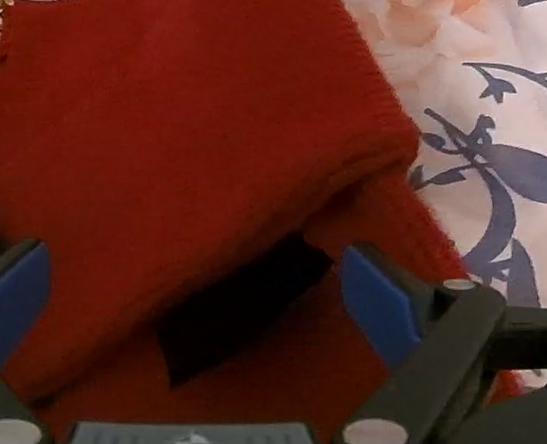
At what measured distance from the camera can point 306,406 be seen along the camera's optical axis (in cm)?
18.5

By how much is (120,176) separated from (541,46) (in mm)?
168

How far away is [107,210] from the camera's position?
0.764ft

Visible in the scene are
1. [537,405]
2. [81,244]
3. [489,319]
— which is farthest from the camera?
[81,244]

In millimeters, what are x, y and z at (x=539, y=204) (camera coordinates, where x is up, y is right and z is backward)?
(3, 87, -189)

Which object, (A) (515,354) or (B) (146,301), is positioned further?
(B) (146,301)

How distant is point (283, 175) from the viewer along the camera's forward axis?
0.663ft

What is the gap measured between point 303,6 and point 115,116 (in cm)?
9.3

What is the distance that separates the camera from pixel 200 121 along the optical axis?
9.05 inches

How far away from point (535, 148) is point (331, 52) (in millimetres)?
81

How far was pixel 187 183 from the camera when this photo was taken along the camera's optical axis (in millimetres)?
219

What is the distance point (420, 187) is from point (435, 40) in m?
0.061

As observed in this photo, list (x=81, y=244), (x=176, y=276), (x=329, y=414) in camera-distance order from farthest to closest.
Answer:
(x=81, y=244) → (x=176, y=276) → (x=329, y=414)

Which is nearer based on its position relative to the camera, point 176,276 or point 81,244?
point 176,276

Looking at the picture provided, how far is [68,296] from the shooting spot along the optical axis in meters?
0.227

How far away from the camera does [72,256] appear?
233 mm

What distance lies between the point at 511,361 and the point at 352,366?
9.4 cm

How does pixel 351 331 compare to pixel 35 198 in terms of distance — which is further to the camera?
pixel 35 198

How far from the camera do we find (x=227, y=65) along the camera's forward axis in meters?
0.236

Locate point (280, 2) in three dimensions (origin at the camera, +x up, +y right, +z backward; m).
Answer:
(0.088, 0.004, -0.237)

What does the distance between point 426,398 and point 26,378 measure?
0.628 ft

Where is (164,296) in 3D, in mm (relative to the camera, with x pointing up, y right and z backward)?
(-26, -37, -208)

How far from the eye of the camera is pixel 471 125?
0.688ft
